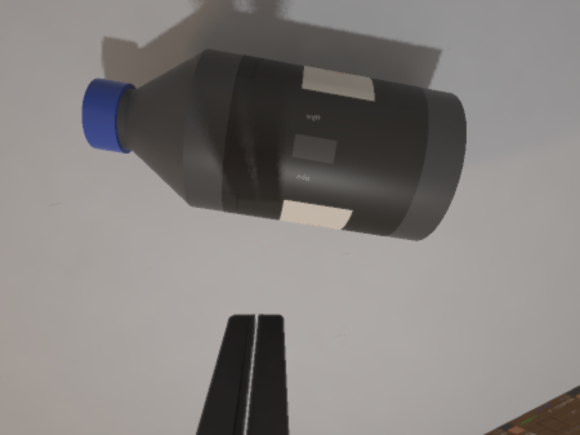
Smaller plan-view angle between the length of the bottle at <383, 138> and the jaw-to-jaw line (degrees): 10 degrees
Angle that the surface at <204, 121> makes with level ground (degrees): 28 degrees
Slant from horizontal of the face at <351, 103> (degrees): 57 degrees
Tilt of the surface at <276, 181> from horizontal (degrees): 1 degree
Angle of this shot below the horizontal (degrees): 57 degrees
